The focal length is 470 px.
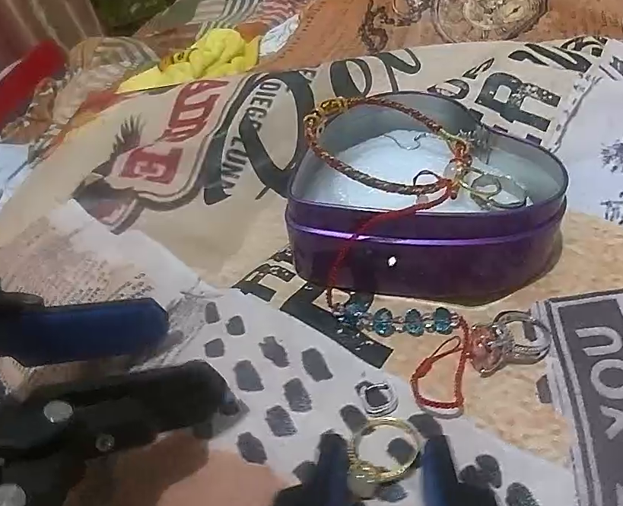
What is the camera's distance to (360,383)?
13.5 centimetres

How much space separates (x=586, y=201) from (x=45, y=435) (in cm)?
20.9

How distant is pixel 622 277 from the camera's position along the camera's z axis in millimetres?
148

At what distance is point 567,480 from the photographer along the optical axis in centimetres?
10.3

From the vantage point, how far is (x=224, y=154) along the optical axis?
0.886 feet

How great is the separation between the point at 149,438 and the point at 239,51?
581 mm

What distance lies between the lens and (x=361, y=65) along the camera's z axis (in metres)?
0.297

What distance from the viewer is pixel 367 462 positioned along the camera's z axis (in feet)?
0.378

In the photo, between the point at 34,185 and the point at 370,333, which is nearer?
the point at 370,333

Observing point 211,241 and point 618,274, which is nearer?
point 618,274

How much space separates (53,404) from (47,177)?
0.943ft

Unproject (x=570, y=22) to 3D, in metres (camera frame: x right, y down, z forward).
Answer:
(0.234, -0.235, 0.364)

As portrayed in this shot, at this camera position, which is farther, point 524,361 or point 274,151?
point 274,151

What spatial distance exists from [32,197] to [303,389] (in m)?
0.294

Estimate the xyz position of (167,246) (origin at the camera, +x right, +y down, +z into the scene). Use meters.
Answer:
(-0.067, -0.004, 0.212)

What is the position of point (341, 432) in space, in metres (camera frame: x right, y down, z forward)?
(0.008, 0.050, 0.124)

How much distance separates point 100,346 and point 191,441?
0.146 feet

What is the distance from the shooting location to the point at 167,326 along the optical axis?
15.7 cm

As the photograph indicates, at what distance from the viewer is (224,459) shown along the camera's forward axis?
0.394 feet

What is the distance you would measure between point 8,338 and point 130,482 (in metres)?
0.058

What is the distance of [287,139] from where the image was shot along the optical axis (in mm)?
276

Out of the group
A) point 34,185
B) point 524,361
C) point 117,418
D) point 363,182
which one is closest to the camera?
point 117,418

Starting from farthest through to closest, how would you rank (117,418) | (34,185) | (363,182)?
(34,185) → (363,182) → (117,418)
